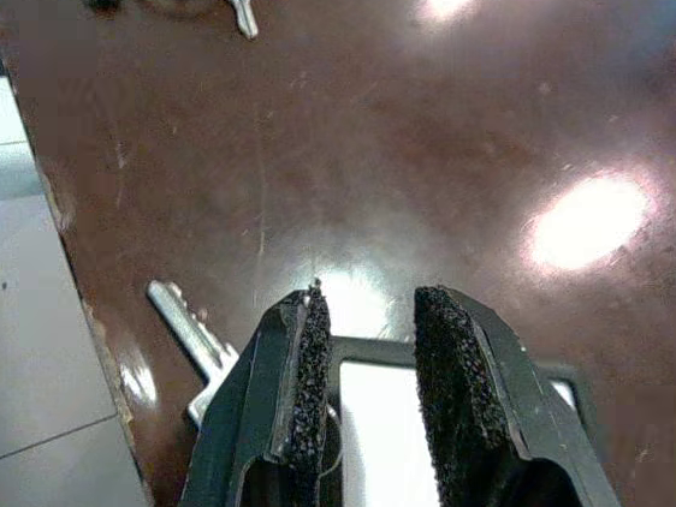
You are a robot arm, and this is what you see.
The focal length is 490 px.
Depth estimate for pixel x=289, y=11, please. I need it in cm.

Roughly 23.9 cm.

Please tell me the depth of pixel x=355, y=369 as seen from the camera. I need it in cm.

The depth is 13.4 cm.

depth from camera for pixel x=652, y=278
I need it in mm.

206 mm.

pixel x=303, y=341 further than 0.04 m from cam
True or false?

true

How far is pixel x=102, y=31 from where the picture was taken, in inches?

I'd say 7.4 in.

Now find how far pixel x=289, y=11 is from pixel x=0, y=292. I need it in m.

Best guess: 0.814 m.

